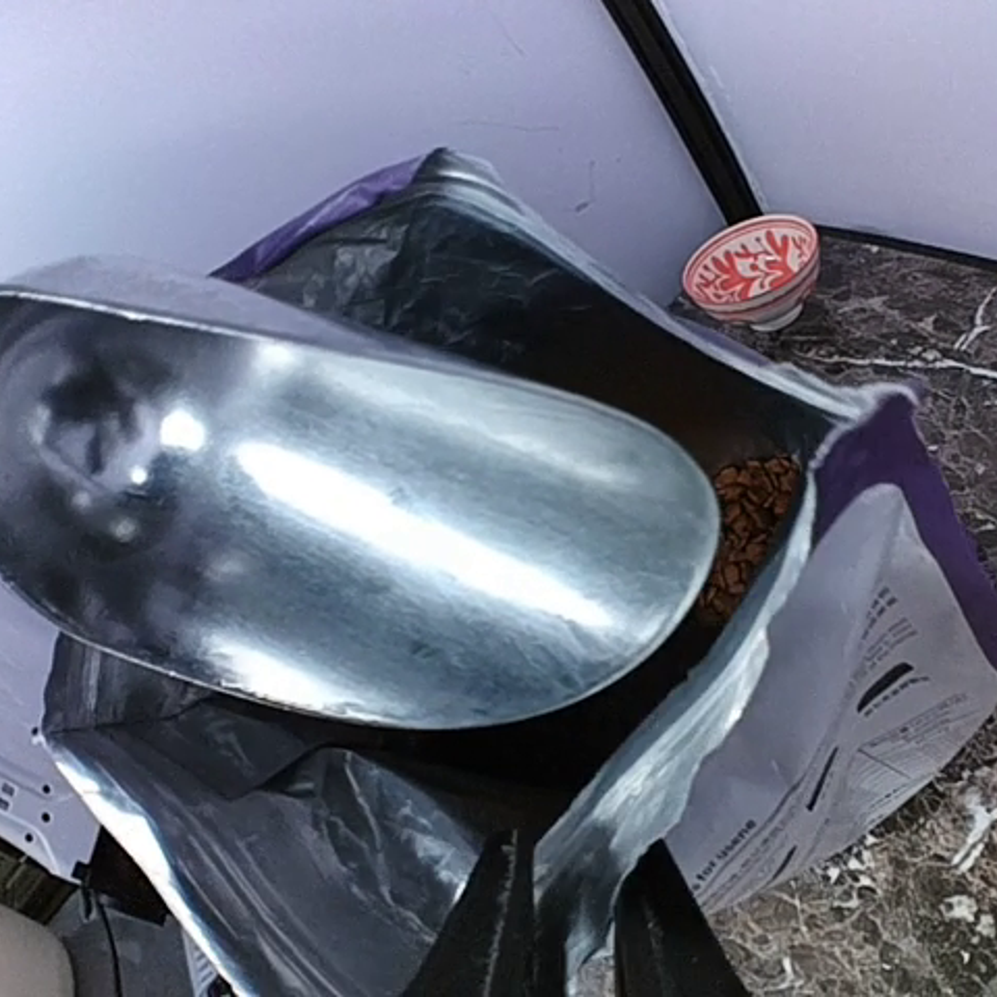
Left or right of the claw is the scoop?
Left

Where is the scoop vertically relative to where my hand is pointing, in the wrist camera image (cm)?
Up by 4.0 cm

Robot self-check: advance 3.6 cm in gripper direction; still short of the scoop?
No

